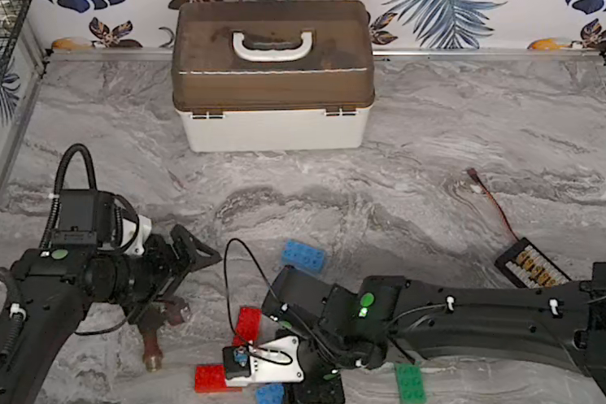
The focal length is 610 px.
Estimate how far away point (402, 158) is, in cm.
108.3
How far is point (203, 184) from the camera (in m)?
1.04
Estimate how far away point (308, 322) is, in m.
0.64
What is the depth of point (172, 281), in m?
0.74
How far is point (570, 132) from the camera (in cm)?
112.1
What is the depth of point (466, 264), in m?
0.96
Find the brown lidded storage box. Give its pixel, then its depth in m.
(306, 82), 0.958 m
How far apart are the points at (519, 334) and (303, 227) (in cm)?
52.5
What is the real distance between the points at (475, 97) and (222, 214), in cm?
53.8
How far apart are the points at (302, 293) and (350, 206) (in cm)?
38.9
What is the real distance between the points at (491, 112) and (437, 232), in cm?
29.7
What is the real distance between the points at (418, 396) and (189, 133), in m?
0.54
